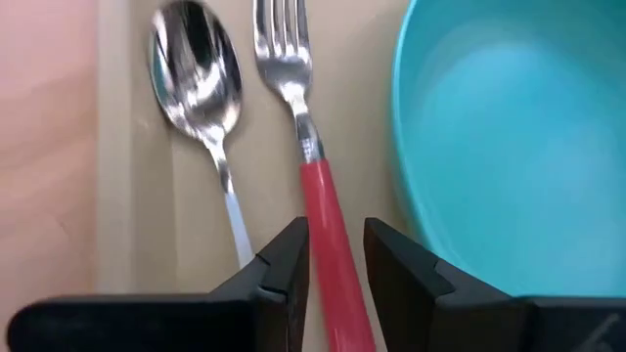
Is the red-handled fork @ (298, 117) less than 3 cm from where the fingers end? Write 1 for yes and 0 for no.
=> 0
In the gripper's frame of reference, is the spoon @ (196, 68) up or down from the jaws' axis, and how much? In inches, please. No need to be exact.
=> up 2
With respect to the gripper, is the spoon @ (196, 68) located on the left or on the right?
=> left
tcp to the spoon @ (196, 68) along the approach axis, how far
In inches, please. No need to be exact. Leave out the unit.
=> 2
